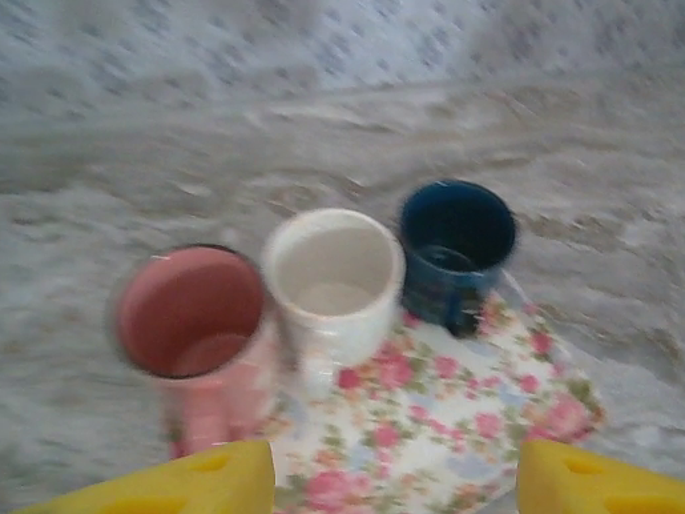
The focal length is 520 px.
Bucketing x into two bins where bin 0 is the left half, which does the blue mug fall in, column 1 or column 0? column 1
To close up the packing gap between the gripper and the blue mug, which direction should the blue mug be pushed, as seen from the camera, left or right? left
